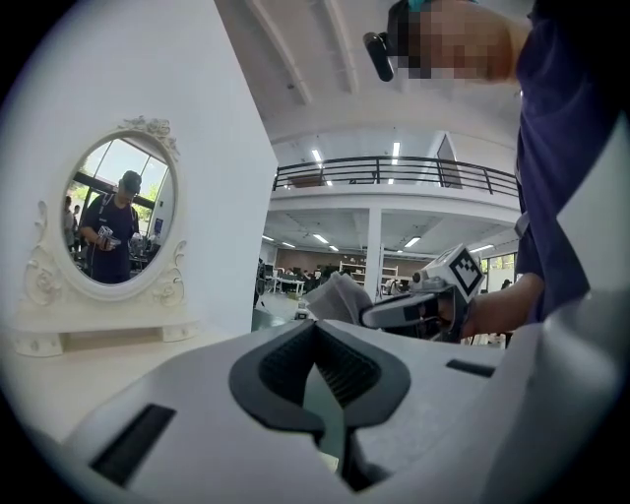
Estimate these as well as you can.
closest between point (x=273, y=154) and point (x=330, y=112): point (x=273, y=154)
point (x=416, y=282) observed depth (m): 0.22
depth at point (x=437, y=222) (m): 2.86
camera-to-point (x=374, y=174) distance (m): 2.93
front-most of point (x=428, y=319), point (x=322, y=130): point (x=428, y=319)
point (x=374, y=174) to point (x=428, y=319) dist (m): 3.46
